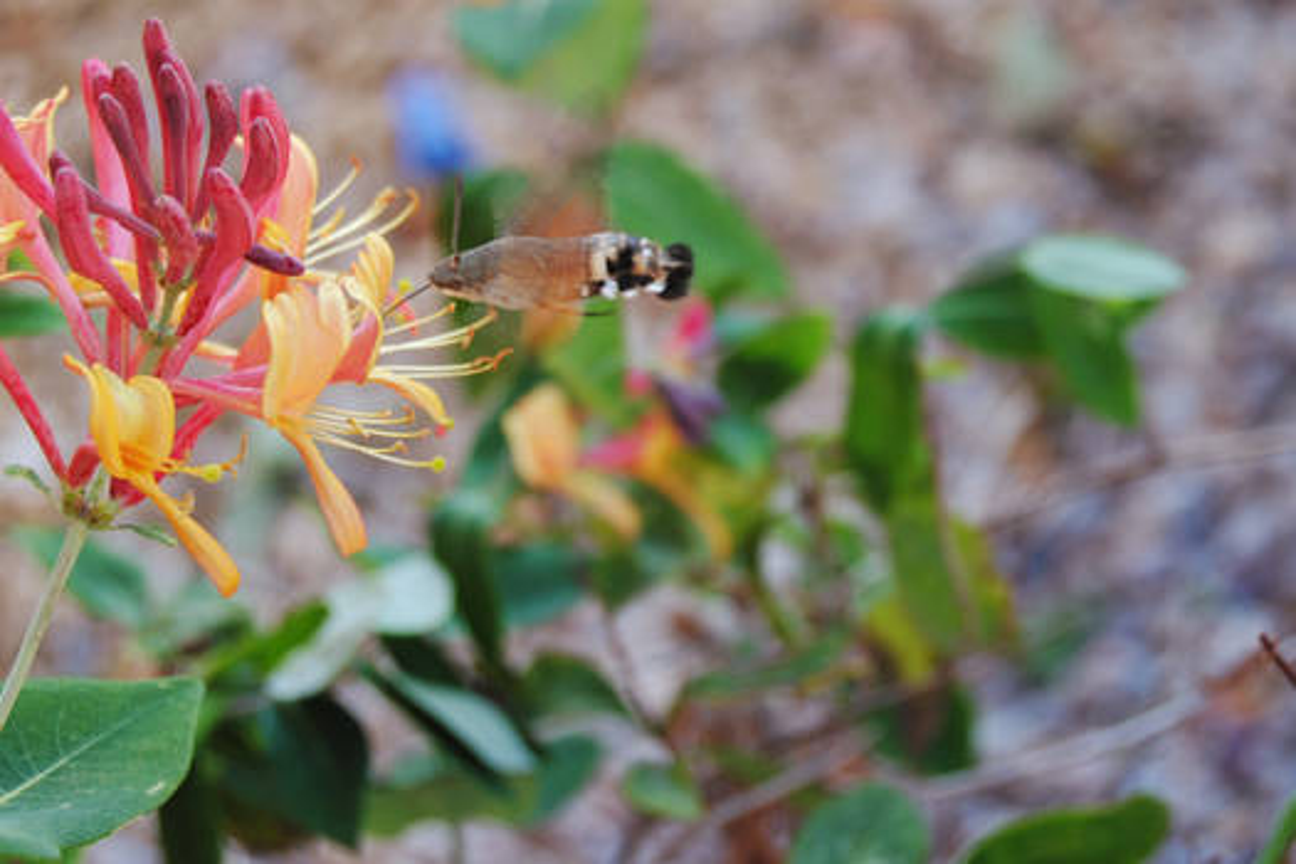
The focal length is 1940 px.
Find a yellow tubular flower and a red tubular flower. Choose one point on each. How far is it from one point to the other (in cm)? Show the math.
Yellow tubular flower: pixel (302, 386), depth ~ 23.5 cm
Red tubular flower: pixel (90, 248), depth ~ 23.9 cm
Difference in the image plane ~ 3.2 cm
Depth difference = 23.9 - 23.5 = 0.4 cm
Straight-line distance = sqrt(difference in the image plane**2 + depth difference**2) = sqrt(3.2**2 + 0.4**2) = 3.2 cm
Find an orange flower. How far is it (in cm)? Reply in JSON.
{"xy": [149, 455], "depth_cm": 23.3}
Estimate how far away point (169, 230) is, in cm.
24.1
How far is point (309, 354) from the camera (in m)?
0.233
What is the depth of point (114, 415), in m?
0.228
